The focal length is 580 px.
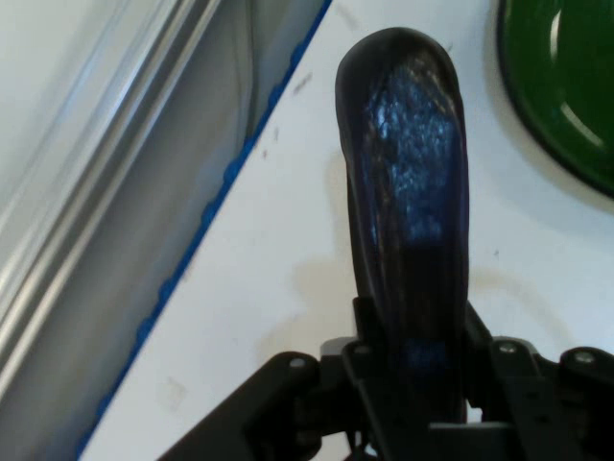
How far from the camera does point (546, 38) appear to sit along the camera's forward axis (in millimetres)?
346

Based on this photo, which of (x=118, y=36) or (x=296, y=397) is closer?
(x=296, y=397)

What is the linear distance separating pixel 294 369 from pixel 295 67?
334 millimetres

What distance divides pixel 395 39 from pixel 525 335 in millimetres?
233

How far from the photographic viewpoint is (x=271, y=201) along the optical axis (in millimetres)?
400

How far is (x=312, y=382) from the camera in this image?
134 millimetres

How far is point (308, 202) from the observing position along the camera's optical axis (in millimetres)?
391

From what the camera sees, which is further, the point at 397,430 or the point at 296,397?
the point at 296,397

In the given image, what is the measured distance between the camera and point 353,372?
12.7cm

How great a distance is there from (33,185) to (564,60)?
364 millimetres

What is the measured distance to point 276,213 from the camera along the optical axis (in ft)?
1.302

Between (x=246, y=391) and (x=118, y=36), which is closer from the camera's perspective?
(x=246, y=391)

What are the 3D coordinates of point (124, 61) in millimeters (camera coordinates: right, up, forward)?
(-132, 121, 422)

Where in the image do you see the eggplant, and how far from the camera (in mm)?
[412, 182], 155 mm

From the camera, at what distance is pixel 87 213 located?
41.1 cm

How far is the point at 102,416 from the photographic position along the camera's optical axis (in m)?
0.429

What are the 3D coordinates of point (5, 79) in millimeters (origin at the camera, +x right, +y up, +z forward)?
(-238, 119, 462)

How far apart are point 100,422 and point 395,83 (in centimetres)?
36.7
